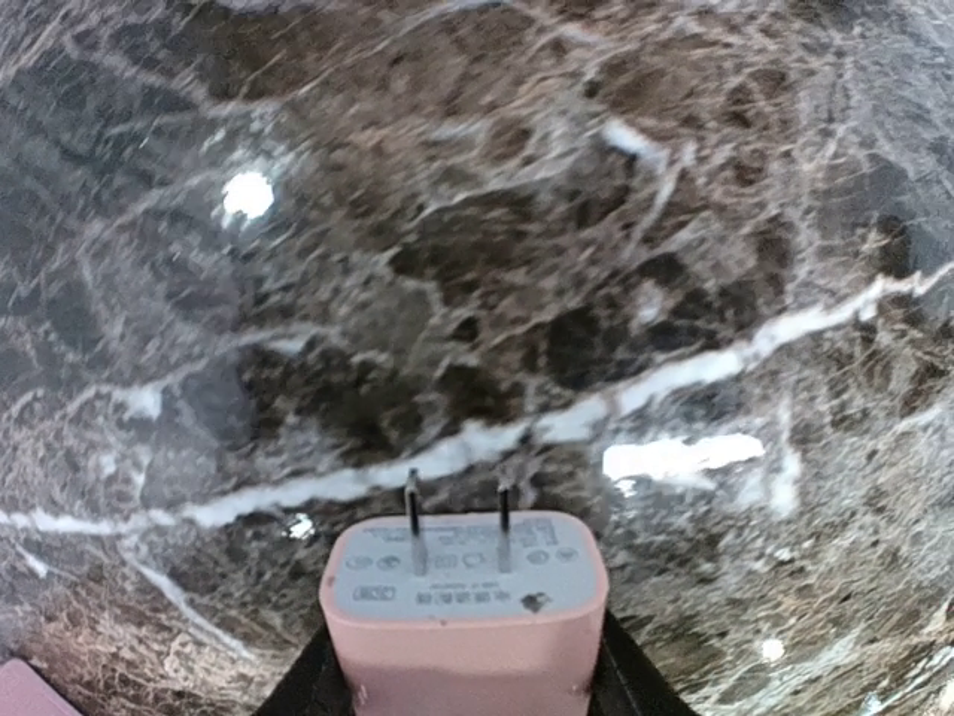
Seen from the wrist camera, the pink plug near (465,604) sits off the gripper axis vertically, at 1 inch up.
